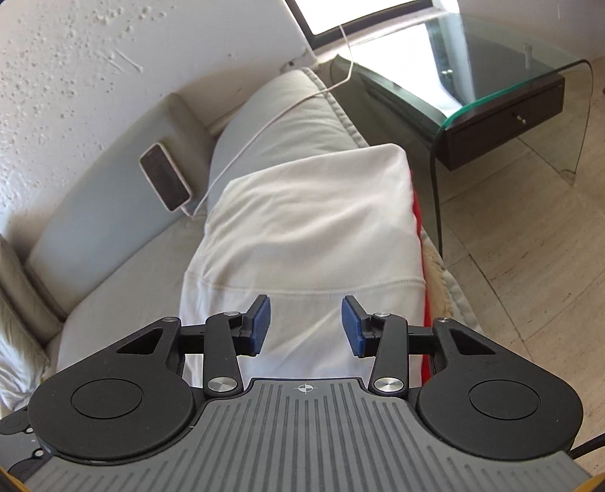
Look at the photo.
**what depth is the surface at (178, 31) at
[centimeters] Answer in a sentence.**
In this image, the depth of the surface at (178, 31) is roughly 48.0 centimeters.

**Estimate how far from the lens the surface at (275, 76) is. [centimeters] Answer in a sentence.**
In camera coordinates, the surface at (275, 76) has a depth of 64.2 centimeters.

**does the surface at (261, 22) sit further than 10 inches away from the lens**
yes

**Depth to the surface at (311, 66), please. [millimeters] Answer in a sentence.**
The depth of the surface at (311, 66) is 640 millimeters.

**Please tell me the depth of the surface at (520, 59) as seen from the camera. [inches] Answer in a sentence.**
The estimated depth of the surface at (520, 59) from the camera is 14.4 inches.

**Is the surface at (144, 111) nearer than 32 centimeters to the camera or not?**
no

